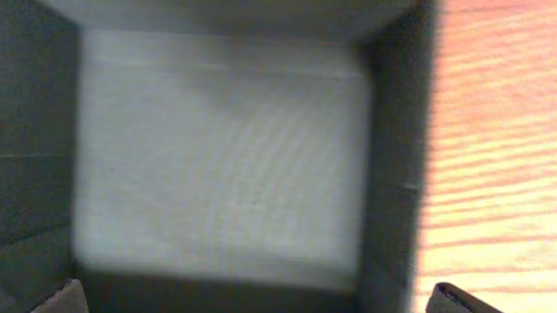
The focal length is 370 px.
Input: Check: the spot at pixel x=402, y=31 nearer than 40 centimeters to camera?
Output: Yes
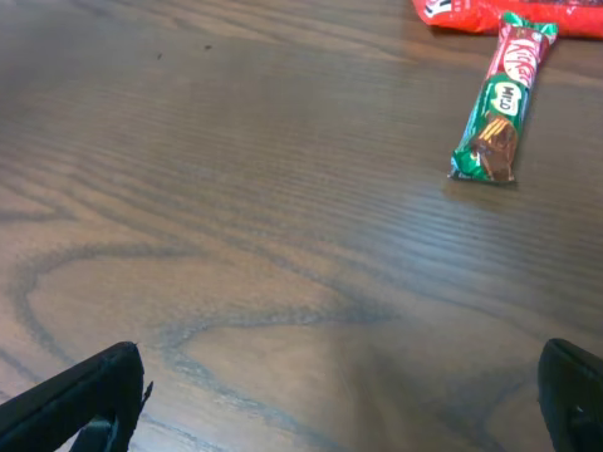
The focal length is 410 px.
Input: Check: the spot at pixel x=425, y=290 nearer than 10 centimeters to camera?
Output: No
